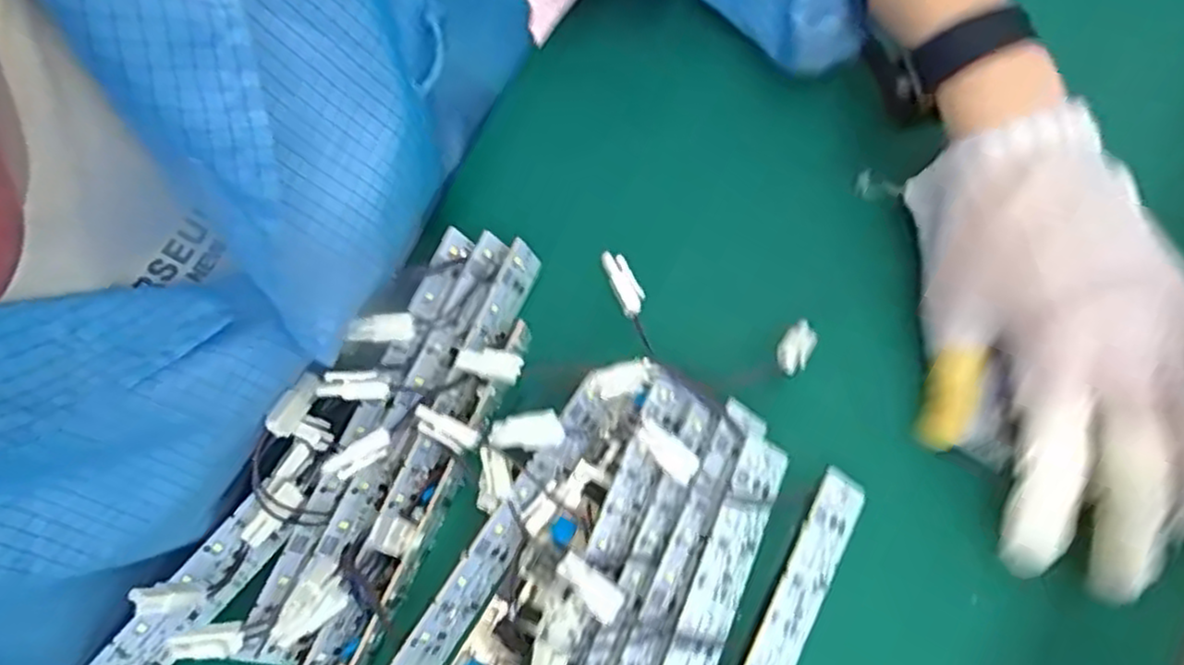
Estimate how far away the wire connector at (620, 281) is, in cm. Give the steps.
Edge pixels: (604, 251), (637, 318)
True span ≈ 3.1 cm
Apparent span = sqrt((637 - 604)^2 + (318 - 251)^2) = 75 px
Focal length ≈ 730 px
Distance from the camera = focal length * true span / apparent span = 730 * 3.1 / 75 = 30.2 cm
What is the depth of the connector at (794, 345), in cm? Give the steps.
Edge pixels: (807, 321), (780, 373)
True span ≈ 2.4 cm
Apparent span = sqrt((807 - 780)^2 + (373 - 321)^2) = 59 px
Distance from the camera = focal length * true span / apparent span = 730 * 2.4 / 59 = 29.7 cm
